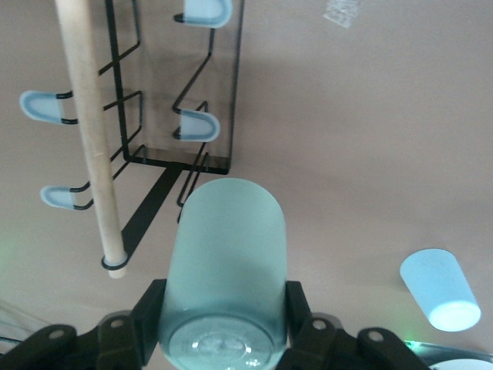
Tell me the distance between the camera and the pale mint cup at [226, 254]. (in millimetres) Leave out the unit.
137
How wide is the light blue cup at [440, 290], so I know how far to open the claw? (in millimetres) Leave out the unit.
69
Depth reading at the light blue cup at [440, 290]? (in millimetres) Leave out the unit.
363
